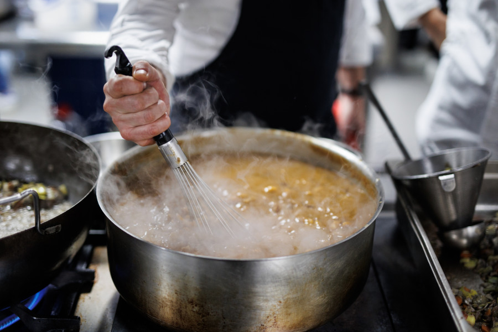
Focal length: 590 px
Judging from the image, the pot rim at pixel (298, 135) is about 0.459 metres long.
The metal whisk at pixel (185, 171) lies at roughly 0.886 metres from the camera.
Measured in 3D, the distance from the pot rim at pixel (298, 135) to the metal whisk at pixel (185, 171) is 0.245 metres.
Between the conical strainer at pixel (440, 178) and the black metal rod, the greater distance from the camera belongs to the black metal rod.
